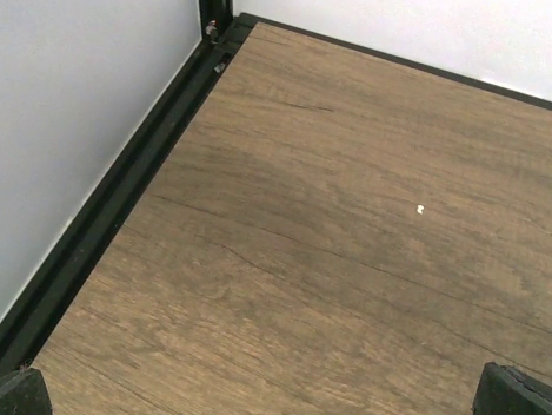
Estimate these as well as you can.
- How far away from the viewer does pixel (191, 277) sit?
- Around 0.338 meters.
- From where this photo was taken, how far away is pixel (210, 257)?
- Around 0.348 meters.
- From the camera's point of view, is pixel (193, 111) more than 0.33 meters away? (Y/N)
- Y.
- Distance of pixel (120, 292) from the lens?
- Around 0.328 meters.
- Pixel (364, 243) is how far from the camera?
- Around 0.362 meters.
